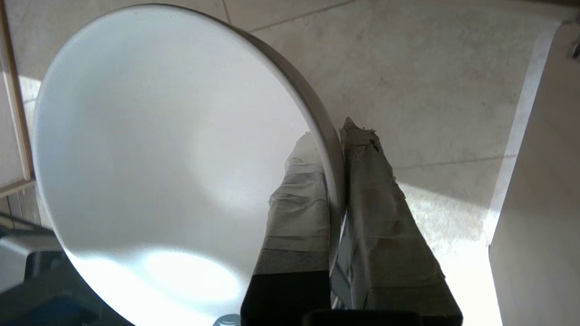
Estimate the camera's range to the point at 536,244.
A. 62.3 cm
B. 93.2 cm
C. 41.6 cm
C. 41.6 cm
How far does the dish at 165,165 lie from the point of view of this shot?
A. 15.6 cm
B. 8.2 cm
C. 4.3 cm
A. 15.6 cm
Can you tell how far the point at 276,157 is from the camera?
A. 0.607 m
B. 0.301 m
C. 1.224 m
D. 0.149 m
D. 0.149 m
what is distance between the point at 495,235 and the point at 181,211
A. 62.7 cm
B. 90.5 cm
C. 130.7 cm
A. 62.7 cm
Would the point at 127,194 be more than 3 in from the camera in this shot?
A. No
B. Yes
B. Yes
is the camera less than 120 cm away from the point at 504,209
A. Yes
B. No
A. Yes
